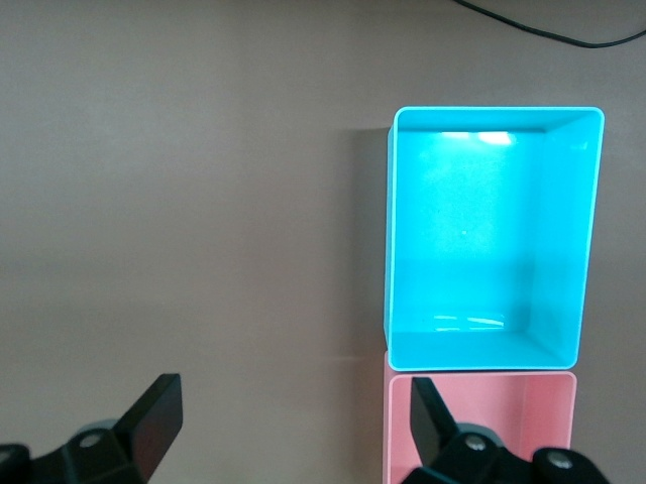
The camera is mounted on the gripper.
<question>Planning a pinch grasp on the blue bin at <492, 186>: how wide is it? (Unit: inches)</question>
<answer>Roughly 9.6 in.</answer>
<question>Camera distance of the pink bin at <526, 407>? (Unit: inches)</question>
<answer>Roughly 23.6 in.</answer>
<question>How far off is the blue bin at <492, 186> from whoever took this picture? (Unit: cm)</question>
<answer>Roughly 55.3 cm.</answer>
